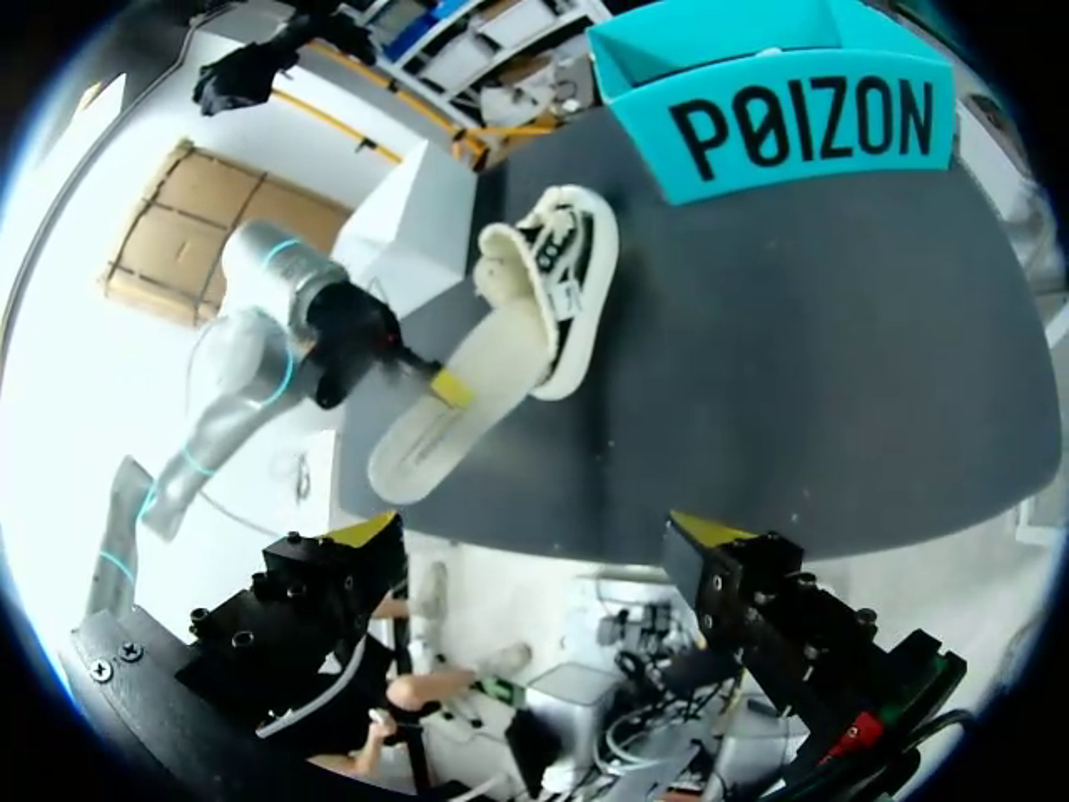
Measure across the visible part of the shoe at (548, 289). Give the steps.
Actual size ≈ 14.0 cm
Opposite edges: (475, 269), (604, 305)
Size in pixels = √((604 − 475)² + (305 − 269)²) = 134 px
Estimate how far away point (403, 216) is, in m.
0.465
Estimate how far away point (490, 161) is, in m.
2.001
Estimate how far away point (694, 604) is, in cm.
7.8
